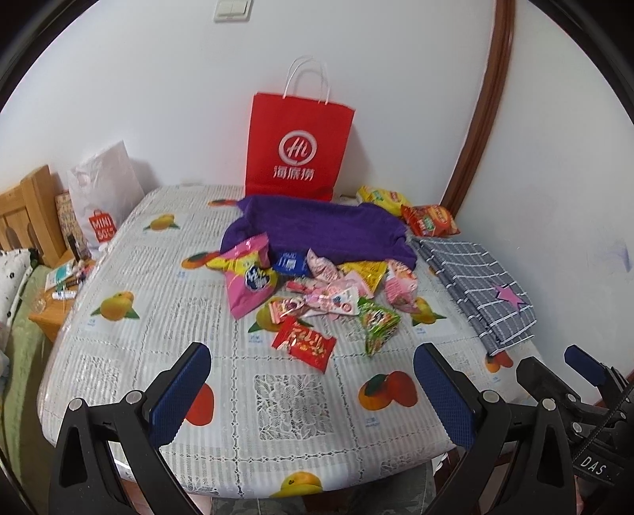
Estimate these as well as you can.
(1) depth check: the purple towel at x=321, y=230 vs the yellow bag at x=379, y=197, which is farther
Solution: the yellow bag
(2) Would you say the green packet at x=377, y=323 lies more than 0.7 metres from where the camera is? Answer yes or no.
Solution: no
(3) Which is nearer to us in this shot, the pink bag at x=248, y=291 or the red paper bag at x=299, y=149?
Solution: the pink bag
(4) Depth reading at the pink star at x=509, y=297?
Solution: approx. 0.43 metres
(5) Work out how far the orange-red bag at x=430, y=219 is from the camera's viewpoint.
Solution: approx. 0.61 metres
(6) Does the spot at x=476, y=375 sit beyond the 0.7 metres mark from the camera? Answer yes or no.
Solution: no
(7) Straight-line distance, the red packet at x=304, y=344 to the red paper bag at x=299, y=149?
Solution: approx. 0.43 metres
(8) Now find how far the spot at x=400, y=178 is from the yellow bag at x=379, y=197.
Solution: approx. 0.16 metres
